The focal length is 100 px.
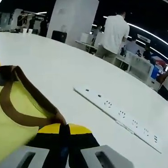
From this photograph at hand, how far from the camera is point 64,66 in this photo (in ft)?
1.10

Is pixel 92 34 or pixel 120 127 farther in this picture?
pixel 92 34

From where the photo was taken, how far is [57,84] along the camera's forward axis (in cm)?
21.7

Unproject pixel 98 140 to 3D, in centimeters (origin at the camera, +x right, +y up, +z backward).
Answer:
(2.5, -8.4, -12.5)

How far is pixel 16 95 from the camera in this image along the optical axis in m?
0.13

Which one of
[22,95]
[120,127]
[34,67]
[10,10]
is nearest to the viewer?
[22,95]

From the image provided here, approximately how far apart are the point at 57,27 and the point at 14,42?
2.46 metres

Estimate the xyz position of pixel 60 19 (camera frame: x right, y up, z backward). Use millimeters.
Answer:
(-614, 1944, -2321)

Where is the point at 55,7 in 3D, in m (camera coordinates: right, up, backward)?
(-0.786, 2.504, -2.273)

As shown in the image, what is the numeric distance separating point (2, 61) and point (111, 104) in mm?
341

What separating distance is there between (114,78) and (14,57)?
1.380ft

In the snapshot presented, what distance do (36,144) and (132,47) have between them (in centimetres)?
316.3

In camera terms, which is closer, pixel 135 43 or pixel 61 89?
pixel 61 89

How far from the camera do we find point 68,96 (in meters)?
0.19

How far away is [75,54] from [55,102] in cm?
46.9

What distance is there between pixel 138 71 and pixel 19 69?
1.63 meters

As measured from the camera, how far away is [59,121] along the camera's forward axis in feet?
0.39

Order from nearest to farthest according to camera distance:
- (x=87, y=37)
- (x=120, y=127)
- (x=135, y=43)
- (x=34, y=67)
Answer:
1. (x=120, y=127)
2. (x=34, y=67)
3. (x=87, y=37)
4. (x=135, y=43)

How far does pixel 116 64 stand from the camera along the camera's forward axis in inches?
81.81

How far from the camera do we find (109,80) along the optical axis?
1.219 feet

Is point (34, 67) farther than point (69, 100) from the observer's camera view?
Yes

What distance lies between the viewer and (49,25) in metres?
2.55

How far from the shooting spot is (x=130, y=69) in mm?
1500
